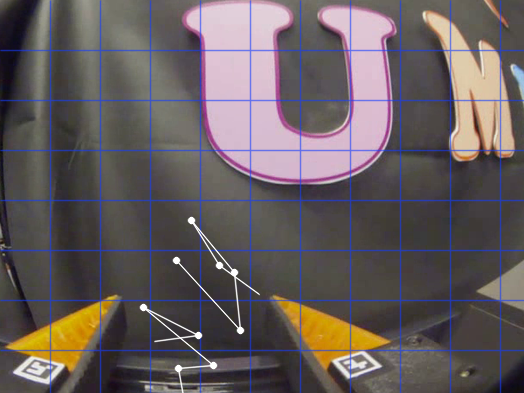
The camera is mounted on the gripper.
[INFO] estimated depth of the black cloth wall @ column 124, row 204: 33 cm
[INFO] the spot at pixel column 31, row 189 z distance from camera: 23 cm
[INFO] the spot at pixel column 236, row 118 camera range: 35 cm
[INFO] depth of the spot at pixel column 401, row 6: 34 cm
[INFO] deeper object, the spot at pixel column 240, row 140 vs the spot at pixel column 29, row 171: the spot at pixel column 240, row 140
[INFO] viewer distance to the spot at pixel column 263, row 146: 36 cm
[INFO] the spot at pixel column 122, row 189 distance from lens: 33 cm
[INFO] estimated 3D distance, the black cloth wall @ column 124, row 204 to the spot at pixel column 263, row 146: 20 cm
